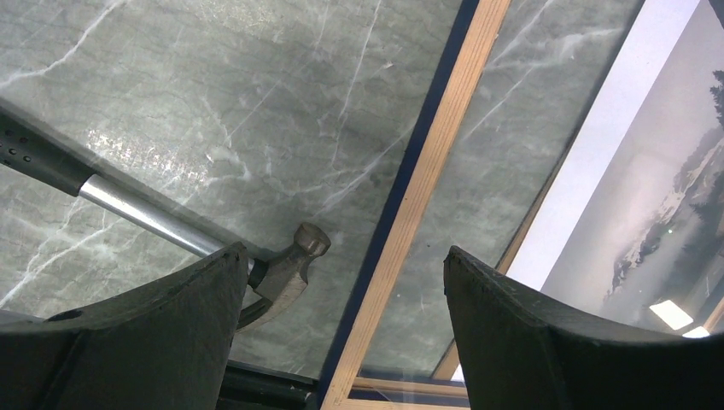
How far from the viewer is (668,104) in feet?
0.770

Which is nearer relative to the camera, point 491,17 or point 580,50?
point 491,17

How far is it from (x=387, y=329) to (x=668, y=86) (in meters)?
0.239

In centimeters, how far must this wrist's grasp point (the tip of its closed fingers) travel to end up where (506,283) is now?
6.7

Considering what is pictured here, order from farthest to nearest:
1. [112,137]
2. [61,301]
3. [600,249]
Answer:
[600,249], [61,301], [112,137]

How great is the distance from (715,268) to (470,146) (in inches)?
10.48

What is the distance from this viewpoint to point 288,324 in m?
0.235

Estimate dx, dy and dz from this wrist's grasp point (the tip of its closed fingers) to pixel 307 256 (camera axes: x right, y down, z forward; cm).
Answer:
(-2.3, 0.9, 5.2)

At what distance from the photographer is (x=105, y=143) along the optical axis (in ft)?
0.569

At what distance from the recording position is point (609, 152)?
0.780 feet

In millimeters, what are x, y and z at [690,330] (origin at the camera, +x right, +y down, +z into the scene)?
(299, 111, 330)

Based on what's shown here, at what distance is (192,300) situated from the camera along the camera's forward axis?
9.9 centimetres

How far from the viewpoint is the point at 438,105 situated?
19.2 centimetres

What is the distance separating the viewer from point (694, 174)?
262 millimetres

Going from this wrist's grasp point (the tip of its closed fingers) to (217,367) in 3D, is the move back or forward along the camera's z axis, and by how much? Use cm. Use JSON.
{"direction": "back", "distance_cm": 3.3}

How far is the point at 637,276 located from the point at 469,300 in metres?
0.256

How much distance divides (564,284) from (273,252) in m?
0.214

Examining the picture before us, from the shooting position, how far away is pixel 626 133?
236mm

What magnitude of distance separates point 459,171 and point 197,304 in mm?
167

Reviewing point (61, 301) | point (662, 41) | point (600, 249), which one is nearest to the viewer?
point (61, 301)

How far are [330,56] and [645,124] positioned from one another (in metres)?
0.208

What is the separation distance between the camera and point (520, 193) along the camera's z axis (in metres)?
0.238

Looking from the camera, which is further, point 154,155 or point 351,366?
point 351,366

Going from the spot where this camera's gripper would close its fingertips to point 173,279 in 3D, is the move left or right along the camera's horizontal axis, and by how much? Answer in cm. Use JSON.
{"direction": "left", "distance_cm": 4.6}

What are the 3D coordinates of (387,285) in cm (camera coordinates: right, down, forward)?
(1.6, 4.8, 22.4)

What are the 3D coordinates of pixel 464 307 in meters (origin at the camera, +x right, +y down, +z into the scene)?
(0.033, 0.032, 0.118)

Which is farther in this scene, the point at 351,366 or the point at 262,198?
the point at 351,366
